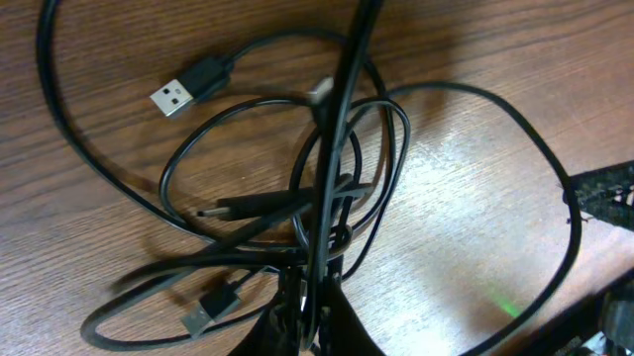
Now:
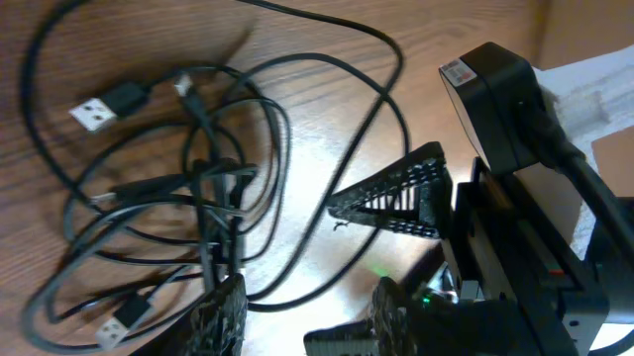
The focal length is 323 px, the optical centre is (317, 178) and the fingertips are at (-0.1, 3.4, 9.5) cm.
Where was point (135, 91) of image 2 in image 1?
[214, 67]
